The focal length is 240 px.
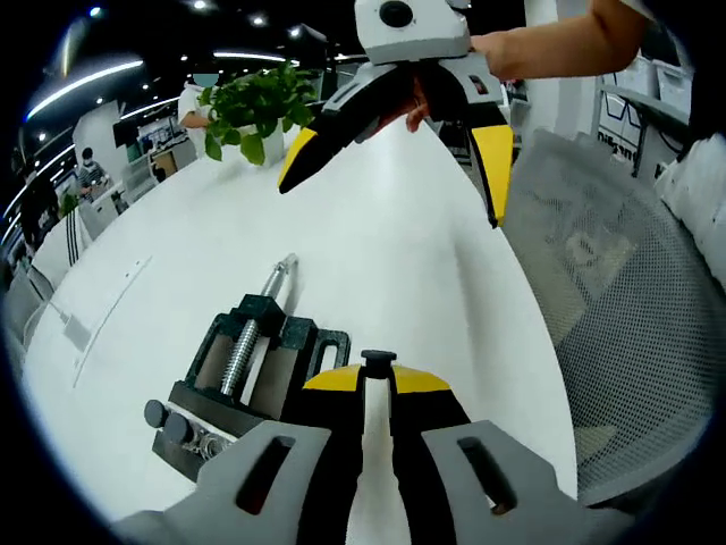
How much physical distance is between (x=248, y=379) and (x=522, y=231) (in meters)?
0.344

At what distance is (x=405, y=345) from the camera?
0.604 feet

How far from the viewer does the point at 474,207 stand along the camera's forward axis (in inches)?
14.13

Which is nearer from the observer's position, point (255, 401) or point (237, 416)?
point (237, 416)

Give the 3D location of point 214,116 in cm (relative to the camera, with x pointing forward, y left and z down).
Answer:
(44.1, 41.5, -39.5)

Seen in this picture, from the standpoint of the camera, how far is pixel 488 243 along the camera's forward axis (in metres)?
0.284

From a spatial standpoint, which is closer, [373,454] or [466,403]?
[373,454]

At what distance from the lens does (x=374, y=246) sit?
284mm

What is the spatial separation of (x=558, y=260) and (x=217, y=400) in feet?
1.086

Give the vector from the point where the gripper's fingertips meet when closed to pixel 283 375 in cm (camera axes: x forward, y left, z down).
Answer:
(2.4, 6.2, 1.4)

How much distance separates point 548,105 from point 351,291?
246.1 centimetres

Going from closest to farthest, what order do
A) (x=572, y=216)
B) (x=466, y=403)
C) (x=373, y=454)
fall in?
(x=373, y=454), (x=466, y=403), (x=572, y=216)

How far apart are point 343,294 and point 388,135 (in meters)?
0.805

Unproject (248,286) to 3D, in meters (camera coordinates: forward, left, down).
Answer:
(0.238, 0.135, 0.023)

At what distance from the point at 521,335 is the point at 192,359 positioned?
0.305 m

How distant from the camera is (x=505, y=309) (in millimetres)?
204

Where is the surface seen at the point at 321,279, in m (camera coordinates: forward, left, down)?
(0.245, 0.052, 0.014)

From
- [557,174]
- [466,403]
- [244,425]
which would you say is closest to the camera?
[244,425]

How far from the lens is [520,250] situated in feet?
0.898

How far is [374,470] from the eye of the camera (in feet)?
0.362

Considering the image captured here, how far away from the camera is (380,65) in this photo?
0.140m

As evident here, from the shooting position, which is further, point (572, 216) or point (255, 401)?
point (572, 216)

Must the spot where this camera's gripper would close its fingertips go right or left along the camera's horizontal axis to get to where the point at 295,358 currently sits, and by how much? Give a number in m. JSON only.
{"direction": "left", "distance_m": 0.056}

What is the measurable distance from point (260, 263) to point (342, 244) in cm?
10.3

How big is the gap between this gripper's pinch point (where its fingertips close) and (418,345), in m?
0.076

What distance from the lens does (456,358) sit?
17.2 cm

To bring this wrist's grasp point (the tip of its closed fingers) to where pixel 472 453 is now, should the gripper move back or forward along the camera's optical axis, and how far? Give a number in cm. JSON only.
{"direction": "back", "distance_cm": 6.7}
